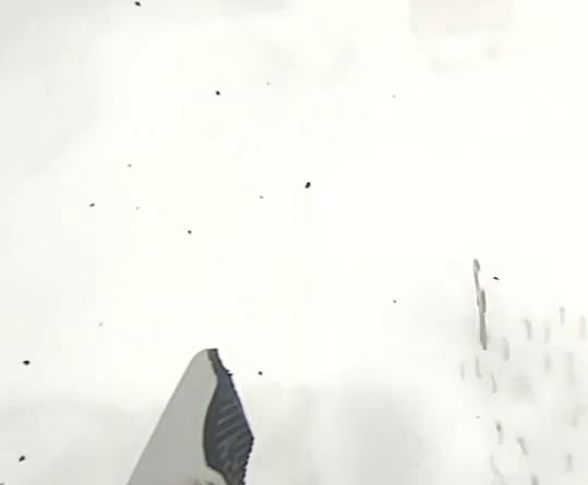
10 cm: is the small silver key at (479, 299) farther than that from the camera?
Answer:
Yes
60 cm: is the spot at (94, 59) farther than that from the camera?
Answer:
No
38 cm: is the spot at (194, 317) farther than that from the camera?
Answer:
No
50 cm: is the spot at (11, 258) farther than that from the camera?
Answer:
No
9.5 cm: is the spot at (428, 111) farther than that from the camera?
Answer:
Yes
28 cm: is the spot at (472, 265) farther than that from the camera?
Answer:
No
